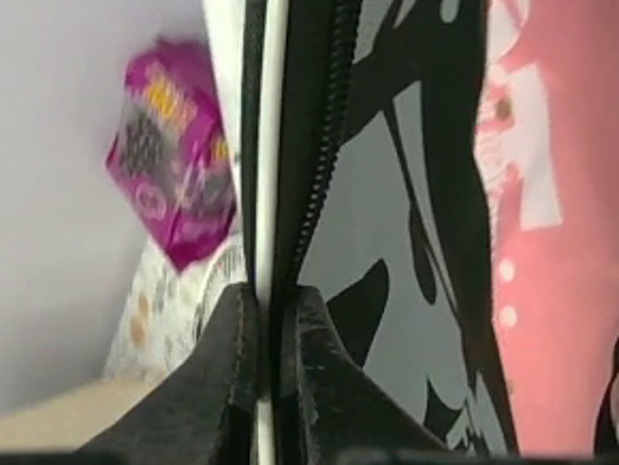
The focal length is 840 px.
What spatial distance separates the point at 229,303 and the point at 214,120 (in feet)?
1.772

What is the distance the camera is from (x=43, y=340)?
0.944m

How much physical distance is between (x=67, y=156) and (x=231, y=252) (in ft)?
0.592

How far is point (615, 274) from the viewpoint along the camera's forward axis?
0.402 metres

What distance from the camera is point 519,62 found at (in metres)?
0.433

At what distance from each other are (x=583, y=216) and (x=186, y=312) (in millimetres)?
510

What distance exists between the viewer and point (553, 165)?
1.379 ft

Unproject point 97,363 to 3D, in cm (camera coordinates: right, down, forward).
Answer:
(-26.4, 16.2, 103.2)

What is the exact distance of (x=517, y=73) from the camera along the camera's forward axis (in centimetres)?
43.5

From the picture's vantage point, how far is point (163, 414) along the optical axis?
0.089 metres

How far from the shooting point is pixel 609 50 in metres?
0.395

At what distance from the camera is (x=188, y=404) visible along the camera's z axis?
9.2cm

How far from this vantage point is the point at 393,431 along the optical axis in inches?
3.34

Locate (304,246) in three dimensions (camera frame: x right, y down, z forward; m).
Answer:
(-0.001, 0.002, 0.133)

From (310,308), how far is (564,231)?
1.023 ft

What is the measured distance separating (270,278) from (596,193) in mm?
308

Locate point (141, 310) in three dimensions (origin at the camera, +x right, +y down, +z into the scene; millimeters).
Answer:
(-187, 86, 928)
